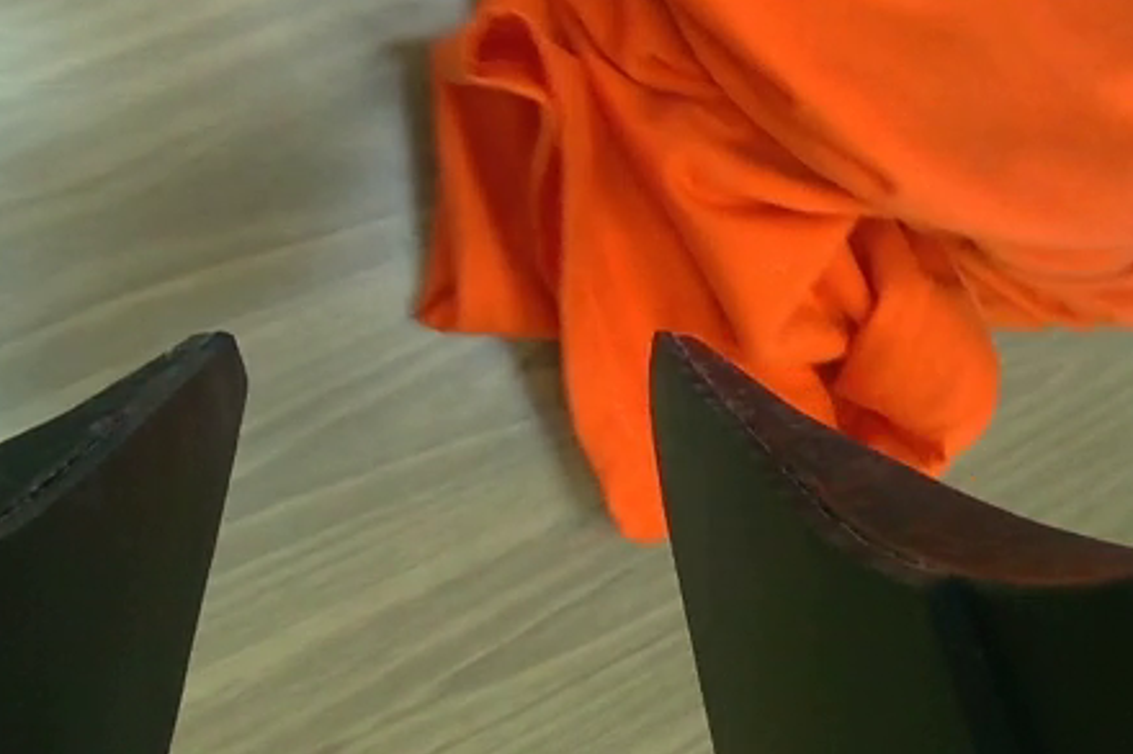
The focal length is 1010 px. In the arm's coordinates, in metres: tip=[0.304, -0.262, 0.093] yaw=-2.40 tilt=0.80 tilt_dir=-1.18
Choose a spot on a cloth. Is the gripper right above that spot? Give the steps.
Cloth: at (874, 50)
Going straight down, the gripper lands at: (342, 270)
Gap right in the picture ≈ 0.101 m
Gap up in the picture ≈ 0.046 m
Picture right, in the arm's axes = (cos(yaw), sin(yaw)) = (cos(-2.40), sin(-2.40)) = (-0.737, -0.675)
Picture up, in the arm's axes = (-sin(yaw), cos(yaw)) = (0.675, -0.737)
Move = gap right × picture right + gap up × picture up = 0.101 × (-0.737, -0.675) + 0.046 × (0.675, -0.737) = (-0.043, -0.102) m
New position = tip + move = (0.304, -0.262) + (-0.043, -0.102) = (0.261, -0.364) m
Distance to move = √((-0.043)² + (-0.102)²) = 0.111 m
Lined up (within 0.02 m)? 0.111 ≥ 0.02, so no
